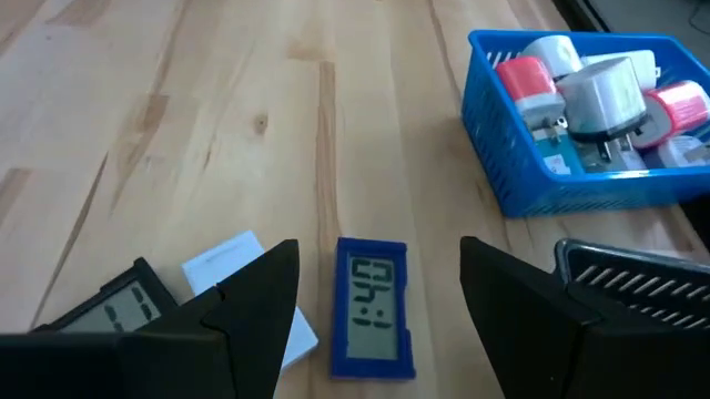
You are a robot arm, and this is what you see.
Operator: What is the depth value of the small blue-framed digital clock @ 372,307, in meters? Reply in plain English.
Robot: The z-distance from the camera to the small blue-framed digital clock @ 372,307 is 0.163 m.
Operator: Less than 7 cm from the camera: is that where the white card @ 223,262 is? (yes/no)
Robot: No
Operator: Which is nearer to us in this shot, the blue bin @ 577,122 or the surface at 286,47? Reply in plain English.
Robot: Looking at the blue bin @ 577,122 and the surface at 286,47, what sits nearer the lens is the blue bin @ 577,122.
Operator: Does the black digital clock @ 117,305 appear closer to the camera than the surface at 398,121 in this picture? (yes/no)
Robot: Yes
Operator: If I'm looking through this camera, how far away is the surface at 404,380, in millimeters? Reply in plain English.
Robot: The camera sees the surface at 404,380 at a depth of 158 mm.
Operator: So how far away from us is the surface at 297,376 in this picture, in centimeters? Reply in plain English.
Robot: The surface at 297,376 has a depth from the camera of 15.5 cm.
